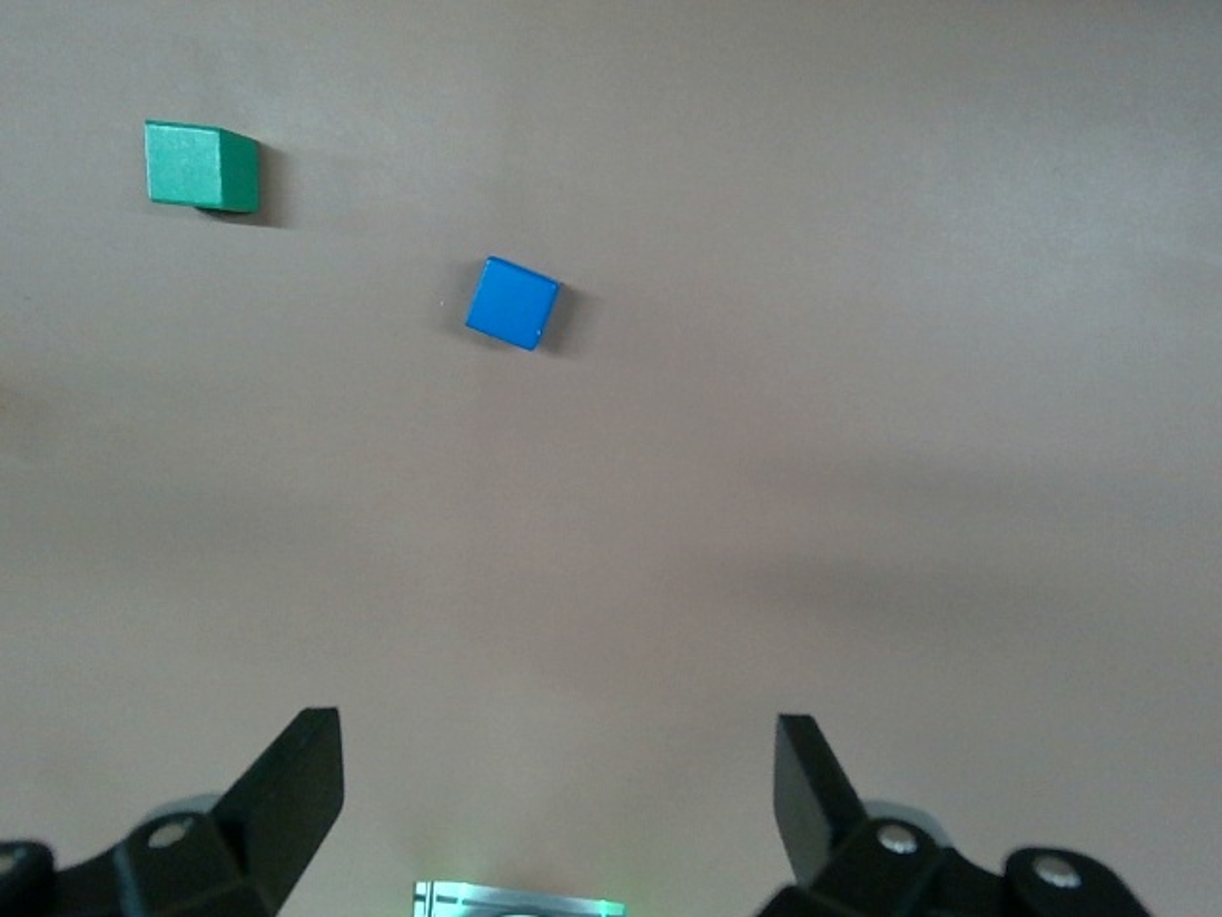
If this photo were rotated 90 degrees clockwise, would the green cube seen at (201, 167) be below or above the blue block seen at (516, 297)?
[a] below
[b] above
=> [b]
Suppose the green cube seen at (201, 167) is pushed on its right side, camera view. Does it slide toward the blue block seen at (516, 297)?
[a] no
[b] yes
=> [a]
